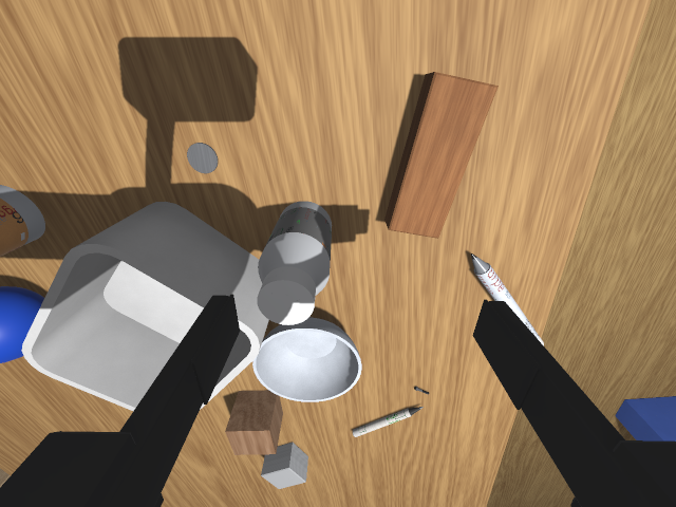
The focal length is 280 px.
Give me the depth of the marker seen at [499, 289]. In meters, please. No need to be exact.
Answer: Around 0.25 metres.
What distance is the bowl seen at [307, 361] from the camera at? In meters, please. No need to be exact.
Answer: Around 0.31 metres.
please estimate depth for the bin seen at [134, 315]
In meters, please. No need to be exact.
Answer: Around 0.28 metres.
Give an estimate of the distance between the marker seen at [499, 289] and the pen seen at [385, 421]. In meters, please. No need to be exact.
Answer: Around 0.23 metres.
Depth estimate for the coin seen at [202, 157], please. In meters, please. No need to be exact.
Answer: Around 0.21 metres.
